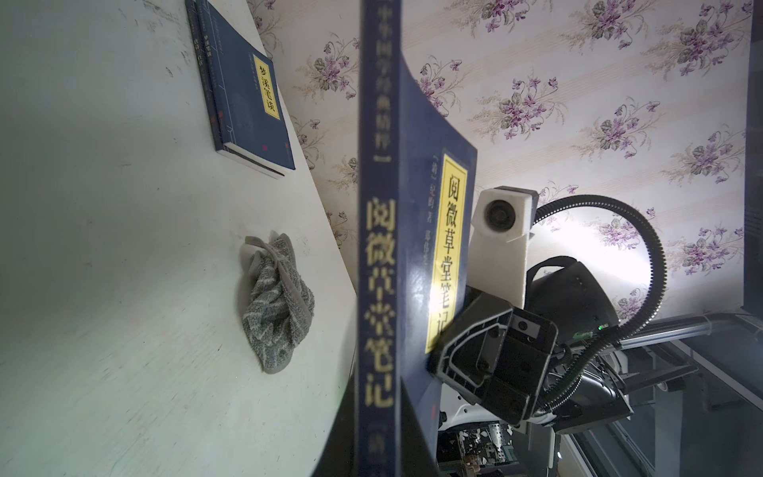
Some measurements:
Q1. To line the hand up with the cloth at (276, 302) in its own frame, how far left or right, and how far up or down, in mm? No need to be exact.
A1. 113 to the left, then 109 down

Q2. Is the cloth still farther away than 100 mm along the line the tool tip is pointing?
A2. yes

